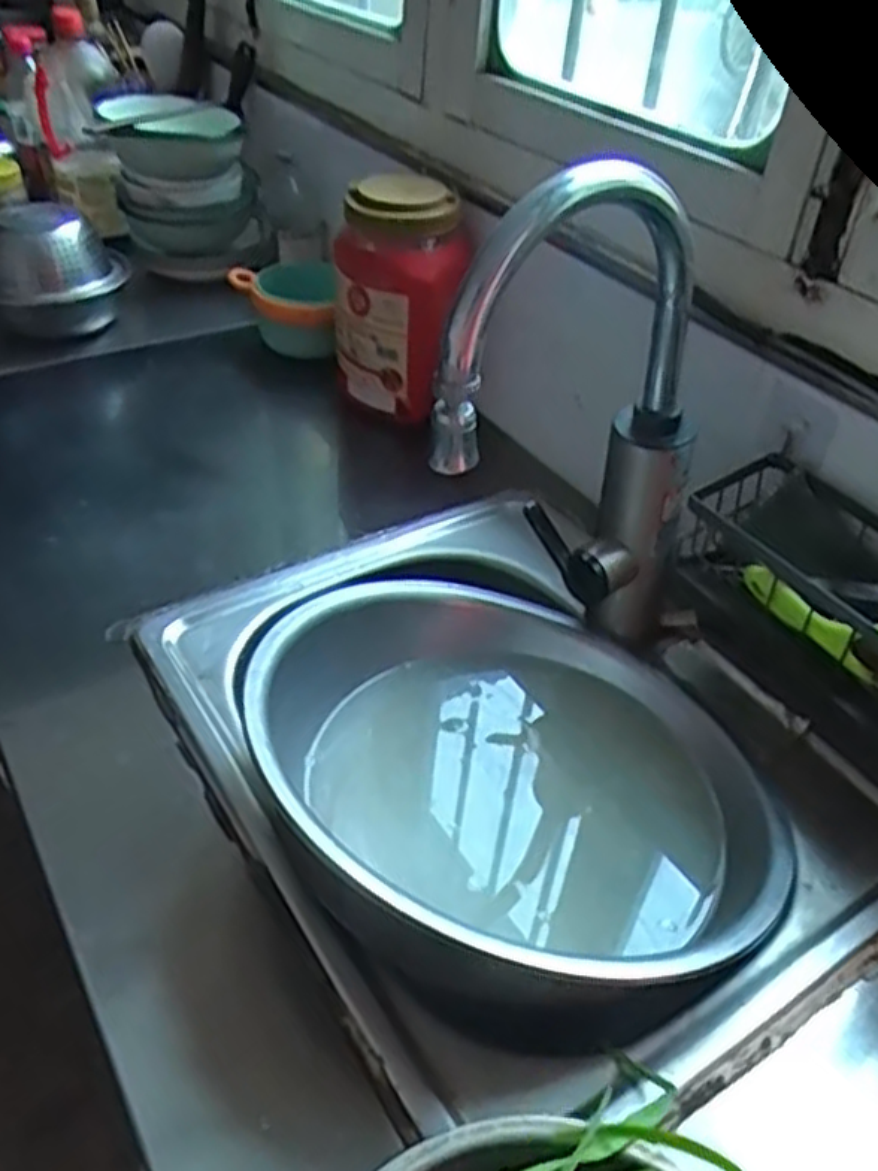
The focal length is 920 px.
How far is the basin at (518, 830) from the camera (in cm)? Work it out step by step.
Opposite edges: (276, 827), (788, 827)
Physical size ~ 32.4 cm
Size in the image = 788 - 276 = 512 px
Distance = focal length * physical size / size in the image = 920 * 32.4 / 512 = 58.2 cm
